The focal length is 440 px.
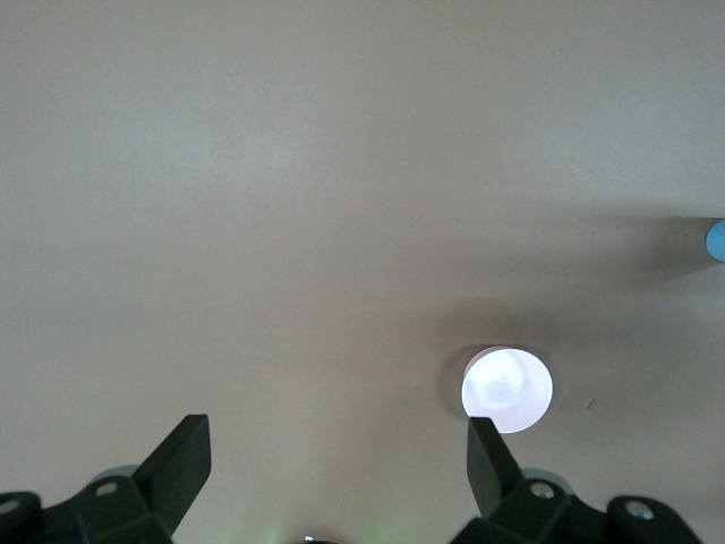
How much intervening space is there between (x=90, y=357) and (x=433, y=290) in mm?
494

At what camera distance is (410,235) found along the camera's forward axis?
22.83 inches

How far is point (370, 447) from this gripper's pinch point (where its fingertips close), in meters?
0.510

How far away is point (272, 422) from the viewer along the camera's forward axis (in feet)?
2.079

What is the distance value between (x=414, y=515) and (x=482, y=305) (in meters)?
0.338

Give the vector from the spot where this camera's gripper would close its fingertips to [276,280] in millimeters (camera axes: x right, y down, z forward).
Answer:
(-110, -57, 430)

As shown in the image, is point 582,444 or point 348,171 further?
point 582,444

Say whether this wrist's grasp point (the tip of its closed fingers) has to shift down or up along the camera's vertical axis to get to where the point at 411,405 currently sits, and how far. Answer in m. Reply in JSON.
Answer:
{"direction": "down", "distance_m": 0.120}

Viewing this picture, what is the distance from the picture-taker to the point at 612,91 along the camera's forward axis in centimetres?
54.1

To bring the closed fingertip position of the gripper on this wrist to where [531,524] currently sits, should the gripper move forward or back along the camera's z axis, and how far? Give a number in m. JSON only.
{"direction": "back", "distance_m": 0.072}

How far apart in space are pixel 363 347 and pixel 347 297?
0.243 ft

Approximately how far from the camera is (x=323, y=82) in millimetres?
545

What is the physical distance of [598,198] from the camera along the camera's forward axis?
56.6cm

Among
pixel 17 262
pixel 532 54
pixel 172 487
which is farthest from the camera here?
pixel 17 262

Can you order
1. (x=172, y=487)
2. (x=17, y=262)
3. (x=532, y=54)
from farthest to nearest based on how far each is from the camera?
(x=17, y=262), (x=532, y=54), (x=172, y=487)

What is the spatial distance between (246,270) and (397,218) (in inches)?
8.41

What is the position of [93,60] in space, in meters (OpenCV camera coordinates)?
(-0.342, -0.271, 0.545)

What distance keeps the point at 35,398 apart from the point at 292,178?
49.6 centimetres

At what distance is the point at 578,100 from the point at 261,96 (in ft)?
1.303

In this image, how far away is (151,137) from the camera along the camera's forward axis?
562mm

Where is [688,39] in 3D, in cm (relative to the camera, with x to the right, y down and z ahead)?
(39.0, -28.8, 52.8)

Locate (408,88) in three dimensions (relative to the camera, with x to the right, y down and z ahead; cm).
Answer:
(5.3, -23.4, 54.5)

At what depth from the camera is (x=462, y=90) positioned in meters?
0.544

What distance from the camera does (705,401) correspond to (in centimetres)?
61.6

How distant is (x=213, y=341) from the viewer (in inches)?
24.11

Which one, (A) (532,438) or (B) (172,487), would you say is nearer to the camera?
(B) (172,487)
